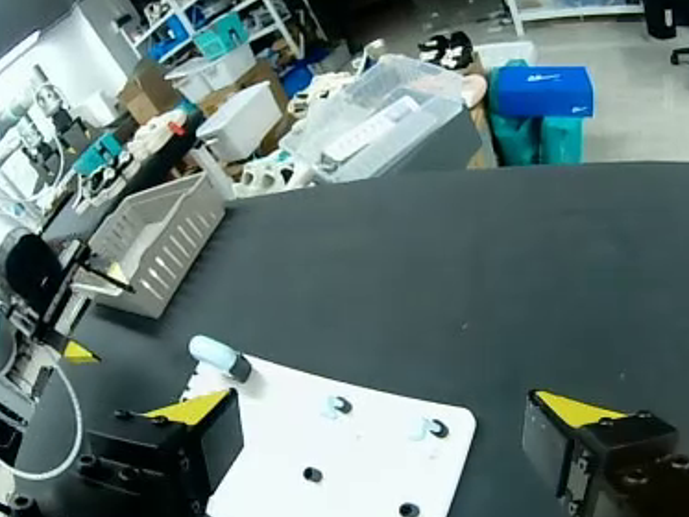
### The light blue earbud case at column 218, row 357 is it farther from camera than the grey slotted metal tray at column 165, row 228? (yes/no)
No.

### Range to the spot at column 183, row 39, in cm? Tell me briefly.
Estimated at 364.9 cm.

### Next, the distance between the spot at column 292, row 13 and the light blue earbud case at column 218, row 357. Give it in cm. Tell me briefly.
I'd say 369.0 cm.

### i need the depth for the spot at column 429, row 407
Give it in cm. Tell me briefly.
I'd say 25.8 cm.

